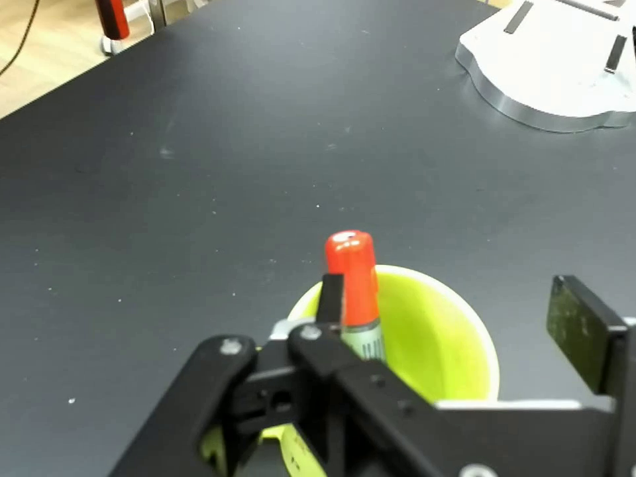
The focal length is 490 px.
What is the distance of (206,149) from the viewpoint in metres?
0.390

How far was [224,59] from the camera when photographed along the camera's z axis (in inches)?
18.43

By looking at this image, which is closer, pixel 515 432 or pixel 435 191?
pixel 515 432

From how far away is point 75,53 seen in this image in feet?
5.569

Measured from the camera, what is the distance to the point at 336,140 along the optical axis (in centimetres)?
40.9

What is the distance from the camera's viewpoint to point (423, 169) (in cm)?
39.5

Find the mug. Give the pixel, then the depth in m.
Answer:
(438, 332), 0.199 m

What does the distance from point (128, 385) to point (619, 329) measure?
242mm

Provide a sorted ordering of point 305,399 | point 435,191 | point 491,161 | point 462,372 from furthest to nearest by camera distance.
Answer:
point 491,161, point 435,191, point 462,372, point 305,399

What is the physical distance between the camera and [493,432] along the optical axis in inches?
3.35

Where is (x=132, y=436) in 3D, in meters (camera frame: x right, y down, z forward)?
(-0.093, 0.101, 0.256)

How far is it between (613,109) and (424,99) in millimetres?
181

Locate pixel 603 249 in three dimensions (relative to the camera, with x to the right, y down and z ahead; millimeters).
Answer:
(220, 8, 357)

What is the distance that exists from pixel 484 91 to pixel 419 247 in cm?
21.3

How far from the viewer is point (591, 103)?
1.459ft

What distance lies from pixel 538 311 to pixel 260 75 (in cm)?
31.7

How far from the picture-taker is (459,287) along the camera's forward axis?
326mm

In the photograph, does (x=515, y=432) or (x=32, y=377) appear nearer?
(x=515, y=432)

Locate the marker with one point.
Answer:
[360,277]
